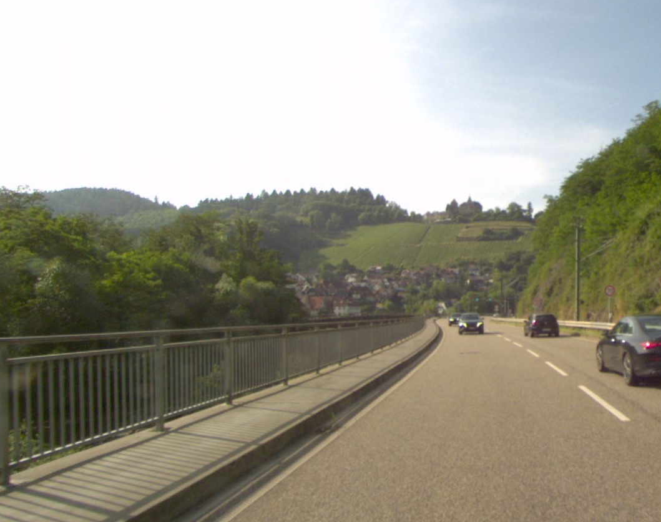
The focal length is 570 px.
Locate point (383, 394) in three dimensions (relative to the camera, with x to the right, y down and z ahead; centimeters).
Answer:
(118, 281, 1193)

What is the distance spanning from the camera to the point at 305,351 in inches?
514

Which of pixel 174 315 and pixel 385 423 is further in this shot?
pixel 174 315

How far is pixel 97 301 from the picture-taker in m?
43.3

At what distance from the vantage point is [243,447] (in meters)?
7.08

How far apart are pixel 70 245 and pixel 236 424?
138 feet

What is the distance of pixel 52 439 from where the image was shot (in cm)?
605

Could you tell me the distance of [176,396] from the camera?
8.09 m

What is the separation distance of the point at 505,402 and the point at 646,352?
2.69m

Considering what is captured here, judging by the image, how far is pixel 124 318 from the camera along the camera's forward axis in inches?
1872

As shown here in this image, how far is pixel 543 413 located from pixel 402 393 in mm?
4061

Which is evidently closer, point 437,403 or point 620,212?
point 437,403

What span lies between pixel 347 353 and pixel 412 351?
6.71 m

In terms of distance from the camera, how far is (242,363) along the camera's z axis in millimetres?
9881

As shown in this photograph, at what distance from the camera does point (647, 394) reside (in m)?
8.51

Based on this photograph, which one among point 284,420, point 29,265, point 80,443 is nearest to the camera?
point 80,443

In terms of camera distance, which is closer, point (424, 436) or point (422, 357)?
point (424, 436)

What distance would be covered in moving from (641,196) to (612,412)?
63532 mm

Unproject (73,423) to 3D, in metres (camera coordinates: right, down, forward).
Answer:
(-2.34, 1.61, 6.30)

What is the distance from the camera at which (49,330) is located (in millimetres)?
41636

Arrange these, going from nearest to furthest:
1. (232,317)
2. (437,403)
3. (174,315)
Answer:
(437,403)
(174,315)
(232,317)

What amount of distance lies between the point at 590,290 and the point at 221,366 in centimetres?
6156

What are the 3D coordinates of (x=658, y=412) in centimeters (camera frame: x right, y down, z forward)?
(511, 235, 775)
